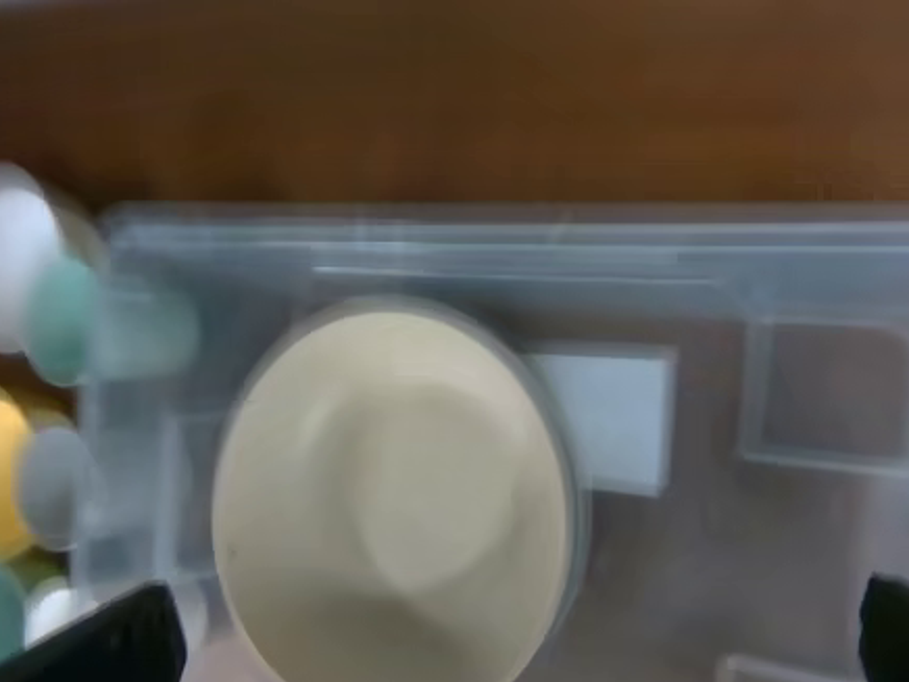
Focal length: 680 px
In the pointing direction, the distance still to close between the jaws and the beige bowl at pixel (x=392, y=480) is 26 cm.
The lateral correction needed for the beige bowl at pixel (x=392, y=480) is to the left.
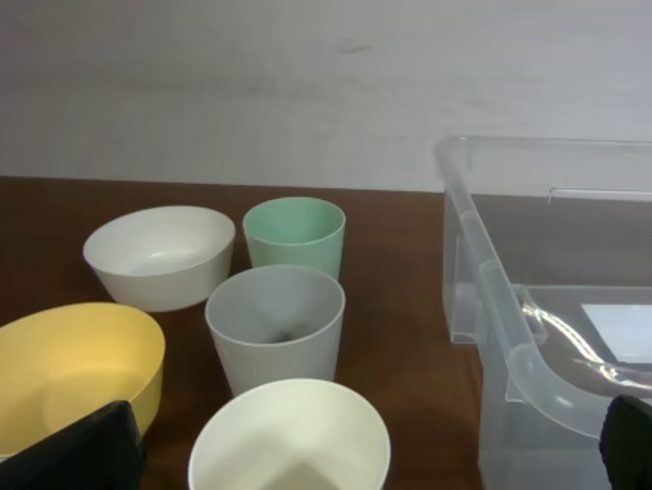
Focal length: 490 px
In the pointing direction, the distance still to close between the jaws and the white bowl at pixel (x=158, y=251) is 33 cm.
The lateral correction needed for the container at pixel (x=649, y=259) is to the right.
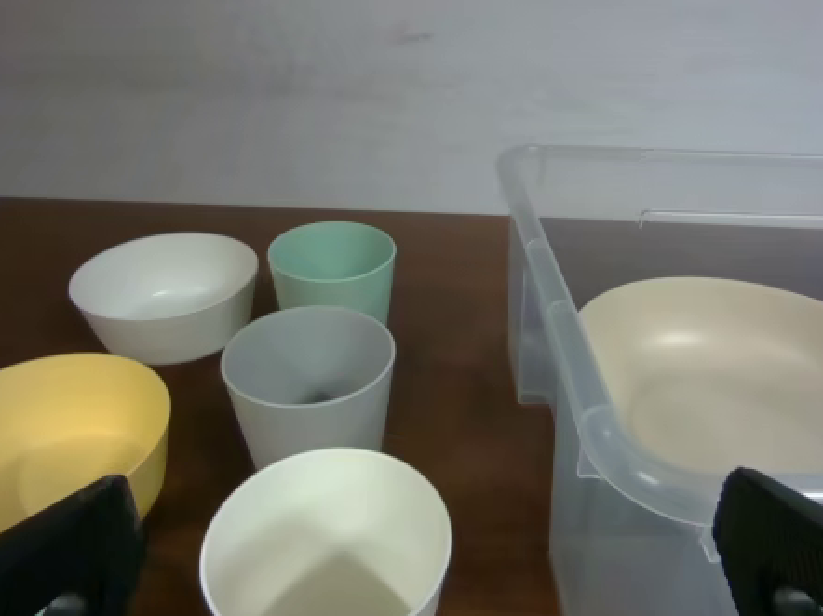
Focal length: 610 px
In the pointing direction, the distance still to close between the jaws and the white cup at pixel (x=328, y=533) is 10 cm.
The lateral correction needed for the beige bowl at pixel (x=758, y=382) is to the right.
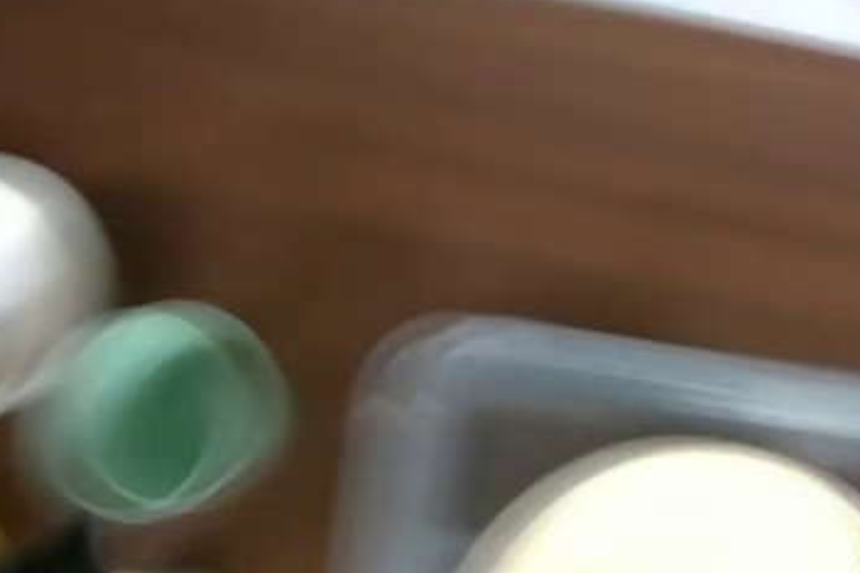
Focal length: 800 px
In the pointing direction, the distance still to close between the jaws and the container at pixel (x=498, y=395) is 26 cm.
